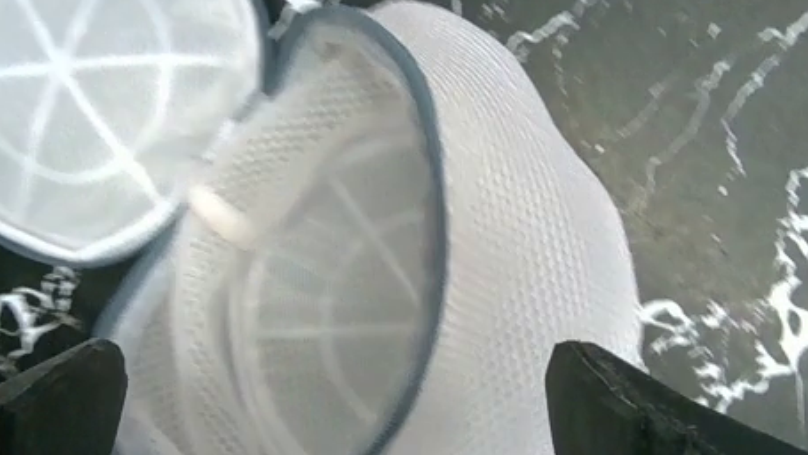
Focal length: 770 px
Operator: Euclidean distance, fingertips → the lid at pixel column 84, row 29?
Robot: Approximately 0.215 meters.
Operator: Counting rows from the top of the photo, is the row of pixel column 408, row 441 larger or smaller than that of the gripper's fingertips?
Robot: Larger.
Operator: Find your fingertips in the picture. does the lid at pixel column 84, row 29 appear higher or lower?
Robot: Higher.
